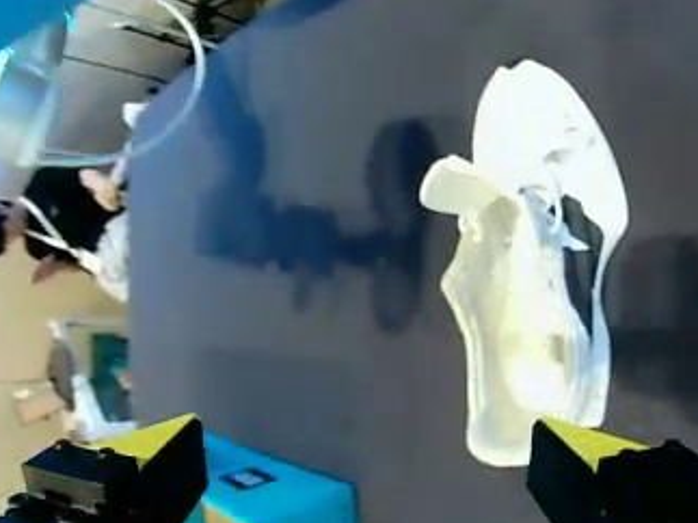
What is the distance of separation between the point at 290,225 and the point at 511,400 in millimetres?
353

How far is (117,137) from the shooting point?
6.587ft

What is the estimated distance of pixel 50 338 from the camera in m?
1.918

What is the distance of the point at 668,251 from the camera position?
0.892 feet

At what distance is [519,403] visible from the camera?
274mm

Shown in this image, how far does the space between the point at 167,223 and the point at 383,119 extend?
1.662 ft

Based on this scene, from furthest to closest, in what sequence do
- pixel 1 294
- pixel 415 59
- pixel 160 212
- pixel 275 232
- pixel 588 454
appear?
1. pixel 1 294
2. pixel 160 212
3. pixel 275 232
4. pixel 415 59
5. pixel 588 454

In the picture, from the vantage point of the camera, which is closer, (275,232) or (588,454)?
(588,454)

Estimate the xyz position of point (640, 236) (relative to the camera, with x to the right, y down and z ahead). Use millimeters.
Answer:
(214, -17, 287)

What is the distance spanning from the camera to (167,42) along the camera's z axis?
2040mm

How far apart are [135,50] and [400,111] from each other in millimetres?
2125

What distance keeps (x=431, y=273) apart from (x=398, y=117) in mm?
161

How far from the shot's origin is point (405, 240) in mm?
435

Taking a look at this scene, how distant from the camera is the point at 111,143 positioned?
1993 mm

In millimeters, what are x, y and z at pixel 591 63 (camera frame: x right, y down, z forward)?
(197, -162, 311)

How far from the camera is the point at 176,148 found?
0.786 m

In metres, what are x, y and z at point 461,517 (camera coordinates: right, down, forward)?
(0.104, 0.243, 0.375)

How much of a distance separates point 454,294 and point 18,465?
2.580 metres

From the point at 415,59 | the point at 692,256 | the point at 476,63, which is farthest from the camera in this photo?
the point at 415,59

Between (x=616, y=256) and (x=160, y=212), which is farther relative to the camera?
(x=160, y=212)

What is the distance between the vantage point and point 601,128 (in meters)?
0.308

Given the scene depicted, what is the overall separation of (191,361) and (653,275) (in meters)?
0.669

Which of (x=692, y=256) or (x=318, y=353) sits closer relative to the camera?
(x=692, y=256)
